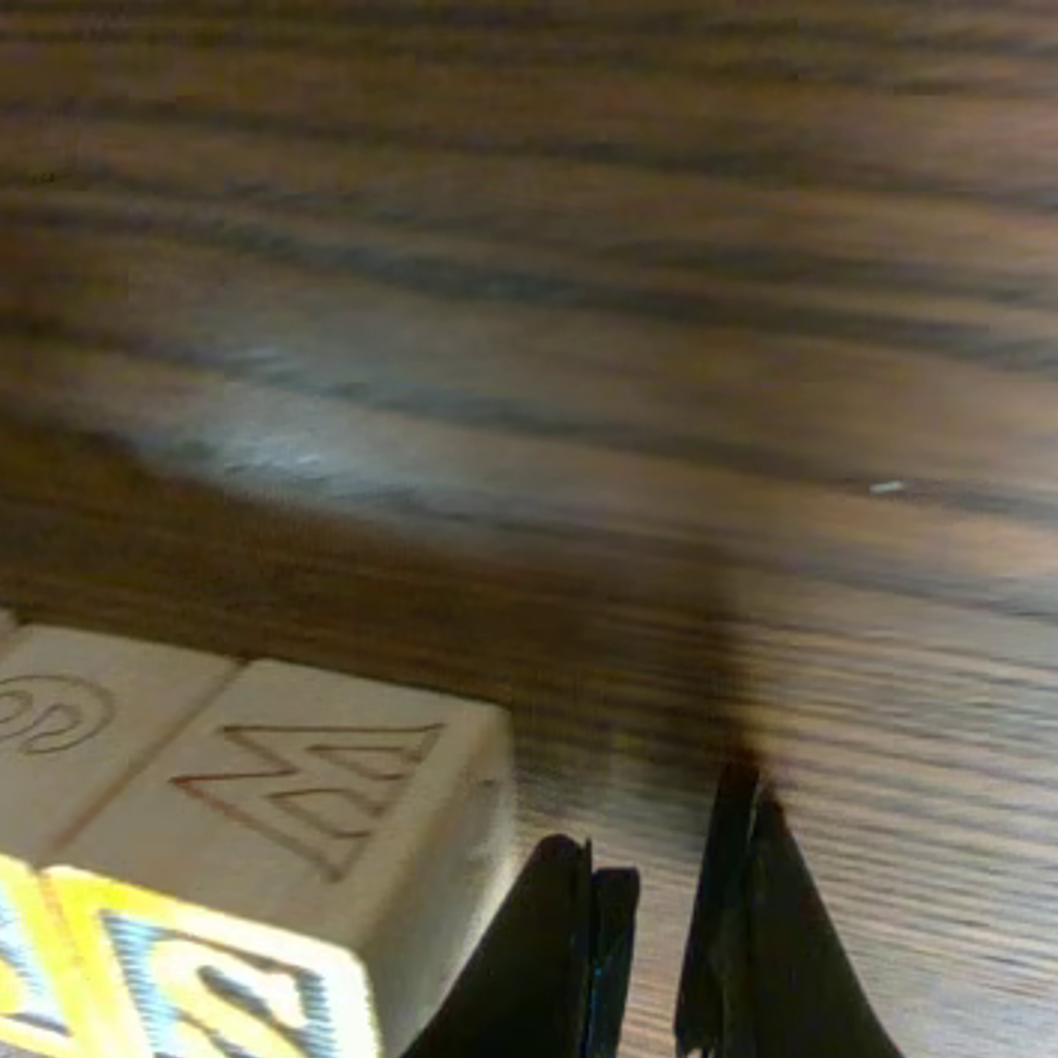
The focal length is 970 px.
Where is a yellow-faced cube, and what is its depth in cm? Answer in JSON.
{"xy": [279, 883], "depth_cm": 7.9}
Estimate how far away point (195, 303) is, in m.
0.086
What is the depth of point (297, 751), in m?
0.092
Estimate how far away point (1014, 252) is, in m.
0.065
